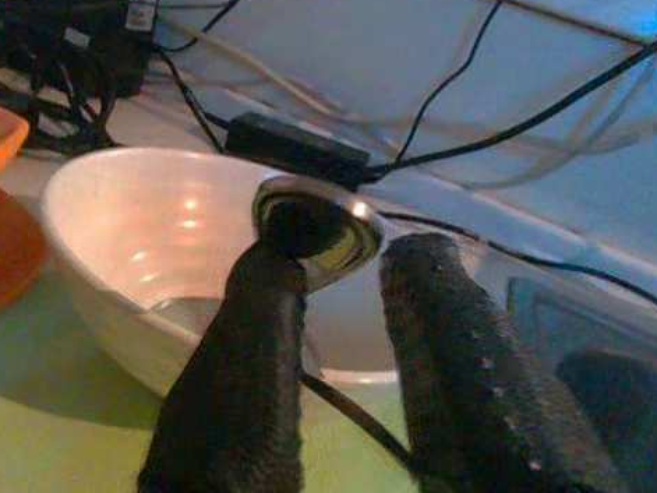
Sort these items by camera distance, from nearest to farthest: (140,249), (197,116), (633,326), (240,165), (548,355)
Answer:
1. (140,249)
2. (240,165)
3. (548,355)
4. (633,326)
5. (197,116)

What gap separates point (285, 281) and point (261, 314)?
0.041ft

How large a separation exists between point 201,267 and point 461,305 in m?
0.191

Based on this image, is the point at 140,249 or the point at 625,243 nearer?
the point at 140,249

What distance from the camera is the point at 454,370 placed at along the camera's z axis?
67mm

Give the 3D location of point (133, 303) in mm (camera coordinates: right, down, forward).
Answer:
(-54, 16, 153)

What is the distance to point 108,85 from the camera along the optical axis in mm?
420

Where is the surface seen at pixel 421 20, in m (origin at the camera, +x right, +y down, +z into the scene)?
(0.080, -0.194, 0.478)

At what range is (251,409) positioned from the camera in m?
0.062

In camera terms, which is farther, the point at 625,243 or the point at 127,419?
the point at 625,243

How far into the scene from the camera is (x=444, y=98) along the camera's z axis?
1.612 feet

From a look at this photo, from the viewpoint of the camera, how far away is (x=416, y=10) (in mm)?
477

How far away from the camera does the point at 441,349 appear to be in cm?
7.1

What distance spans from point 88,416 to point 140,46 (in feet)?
1.467

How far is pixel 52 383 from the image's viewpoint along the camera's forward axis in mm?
191

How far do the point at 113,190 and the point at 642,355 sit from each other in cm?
39.0

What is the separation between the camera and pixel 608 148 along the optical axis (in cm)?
46.6

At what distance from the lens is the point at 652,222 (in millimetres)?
479

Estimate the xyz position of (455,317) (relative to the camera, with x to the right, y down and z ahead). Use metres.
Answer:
(0.016, 0.009, 0.074)

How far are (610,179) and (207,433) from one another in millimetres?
489

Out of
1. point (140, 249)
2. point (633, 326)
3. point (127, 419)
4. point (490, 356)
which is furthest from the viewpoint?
point (633, 326)

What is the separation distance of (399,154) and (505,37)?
0.429ft
